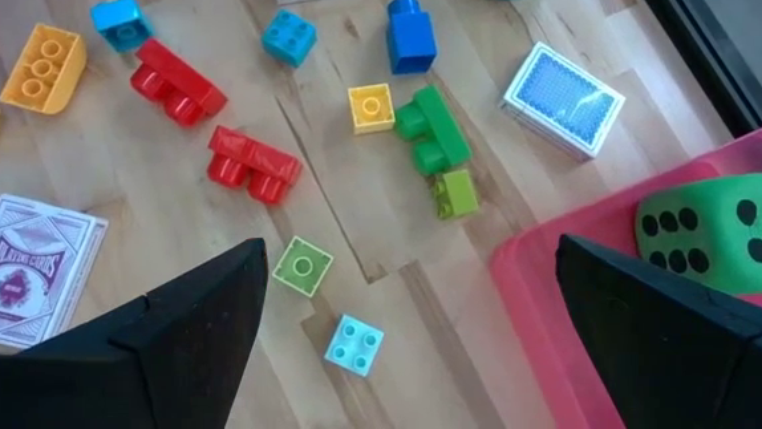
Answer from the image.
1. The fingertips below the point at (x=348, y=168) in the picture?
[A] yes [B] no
[A] yes
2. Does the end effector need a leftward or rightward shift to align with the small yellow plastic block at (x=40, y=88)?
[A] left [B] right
[A] left
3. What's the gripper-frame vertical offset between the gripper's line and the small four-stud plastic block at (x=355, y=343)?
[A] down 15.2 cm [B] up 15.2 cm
[A] down 15.2 cm
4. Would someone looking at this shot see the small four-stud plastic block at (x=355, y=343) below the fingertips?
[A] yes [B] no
[A] yes
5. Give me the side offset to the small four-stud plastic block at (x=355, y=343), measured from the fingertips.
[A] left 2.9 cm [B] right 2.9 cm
[A] left 2.9 cm
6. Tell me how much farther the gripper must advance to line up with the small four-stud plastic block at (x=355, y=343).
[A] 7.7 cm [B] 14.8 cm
[B] 14.8 cm
